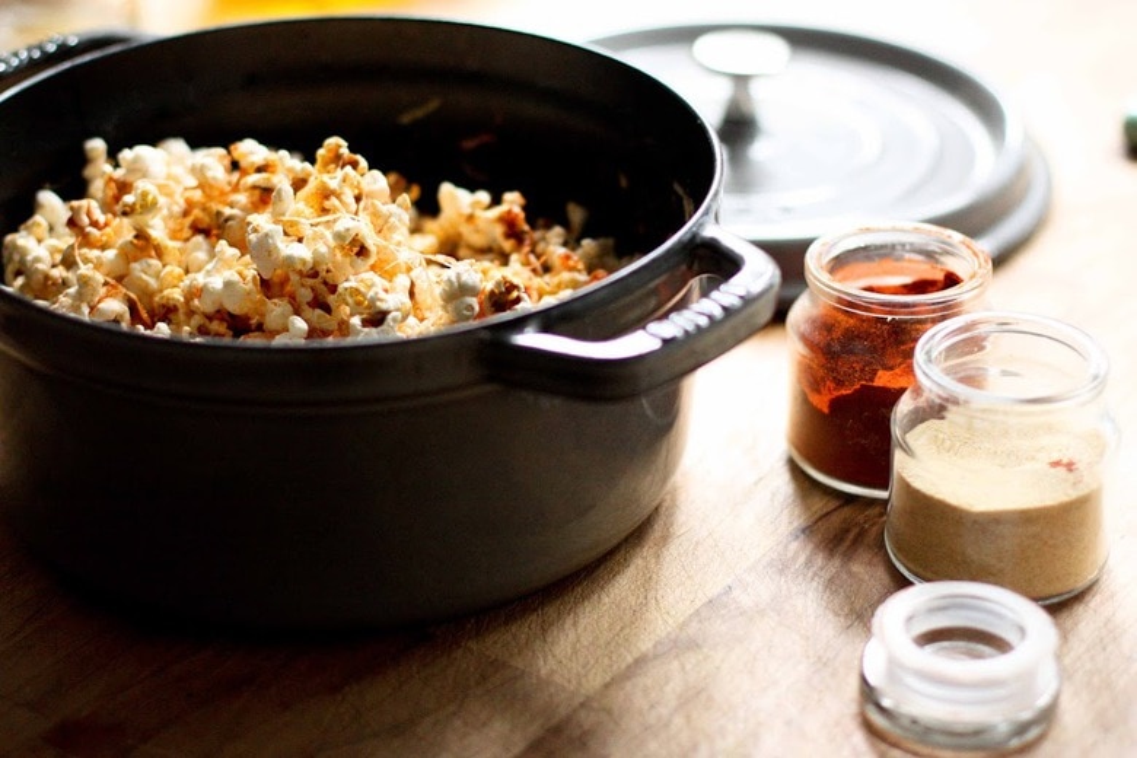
At what distance from the camera does the spot at column 741, row 601 appear (millimeters)? Roughly is fine.
714 mm
Work out how far the glass jar lid @ column 959, row 668 is from the camera's viewpoint. (Unit: millimeters) Roughly is fine.
645 mm
Camera-wise, the glass spice jar @ column 1002, row 458 or the pot lid @ column 846, row 137, which is closer?
The glass spice jar
How far does the glass jar lid @ column 959, row 668 sit from the pot handle @ column 652, row 338 (millimeters)? Roughly is fine.
125 mm
Depth reading at the pot handle @ column 652, row 338 (millimeters)? Roughly is fine.
627 mm
The jar of red paprika @ column 868, row 340 is how far from the camera (millimeters)? Roughly is fine.
742 mm
what is distance of the spot at column 821, row 47 to the camera
(Unit: millimeters) Roughly is fine.
1015 mm
If I'm looking through this camera, how far away is the spot at column 532, row 626 (millimeters)? Roughly is fine.
703 mm
